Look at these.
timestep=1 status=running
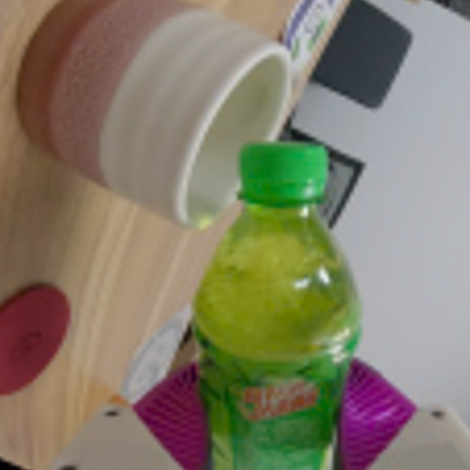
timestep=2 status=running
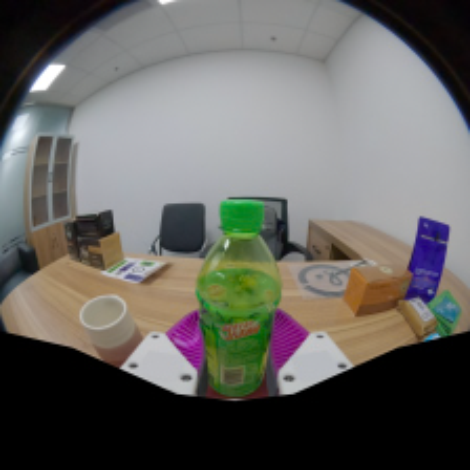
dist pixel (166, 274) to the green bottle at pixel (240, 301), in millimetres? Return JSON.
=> {"answer_mm": 405}
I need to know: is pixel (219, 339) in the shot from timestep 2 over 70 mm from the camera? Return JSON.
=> {"answer": true}
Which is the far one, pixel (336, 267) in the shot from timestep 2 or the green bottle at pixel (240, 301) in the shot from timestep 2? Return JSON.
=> {"answer": "pixel (336, 267) in the shot from timestep 2"}
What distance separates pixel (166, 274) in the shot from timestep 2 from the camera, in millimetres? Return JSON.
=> {"answer_mm": 446}
